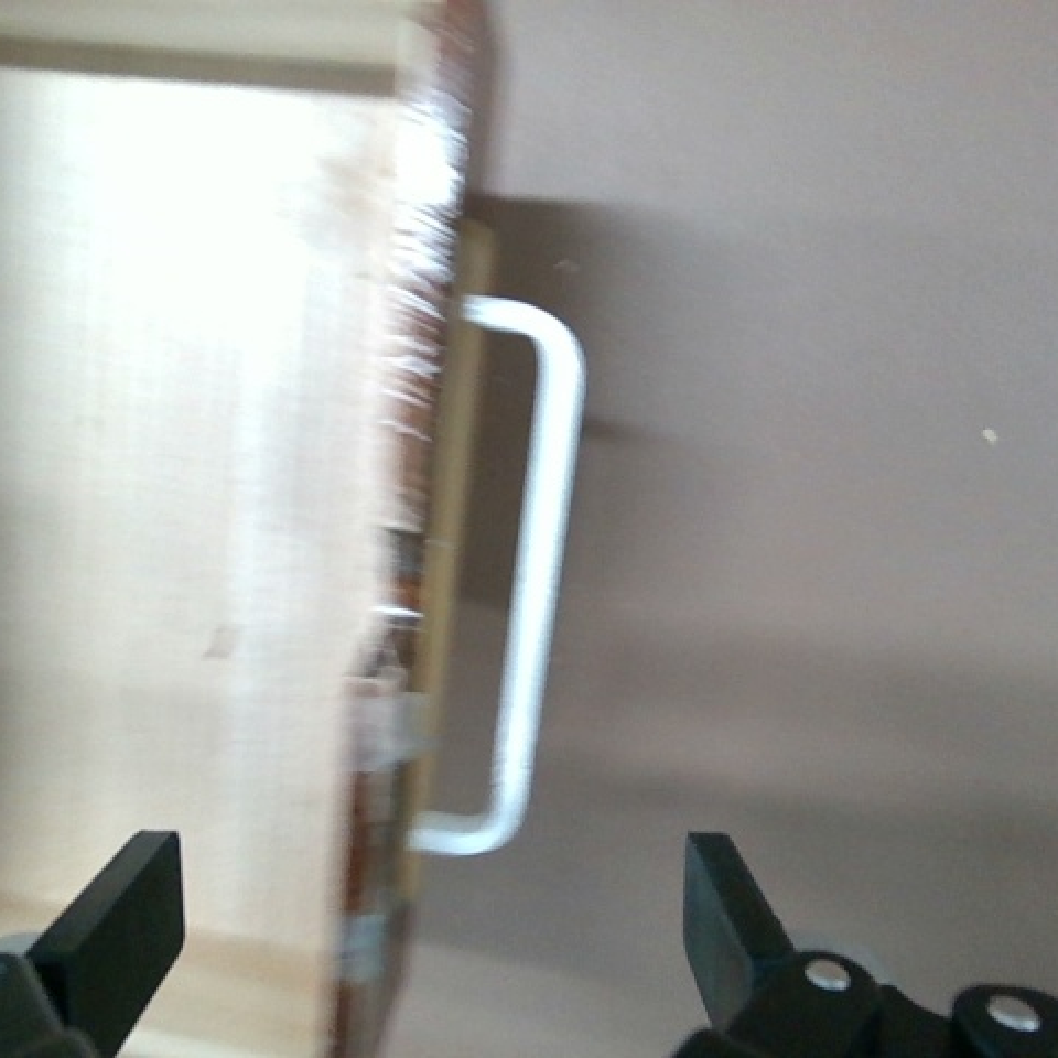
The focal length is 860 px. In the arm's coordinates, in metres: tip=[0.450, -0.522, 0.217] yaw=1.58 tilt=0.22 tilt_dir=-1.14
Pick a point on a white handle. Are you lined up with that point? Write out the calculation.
White handle: pixel (446, 836)
Spot straight below the gripper: (518, 690)
Gap right in the image ≈ -0.021 m
Gap up in the image ≈ -0.046 m
Image right, in the arm's axes = (cos(yaw), sin(yaw)) = (cos(1.58), sin(1.58)) = (-0.009, 1.000)
Image up, in the arm's axes = (-sin(yaw), cos(yaw)) = (-1.000, -0.009)
Move = gap right × image right + gap up × image up = -0.021 × (-0.009, 1.000) + (-0.046) × (-1.000, -0.009) = (0.046, -0.021) m
New position = tip + move = (0.450, -0.522) + (0.046, -0.021) = (0.496, -0.543) m
Distance to move = √(0.046² + (-0.021)²) = 0.051 m
Lined up (within 0.02 m)? 0.051 ≥ 0.02, so no
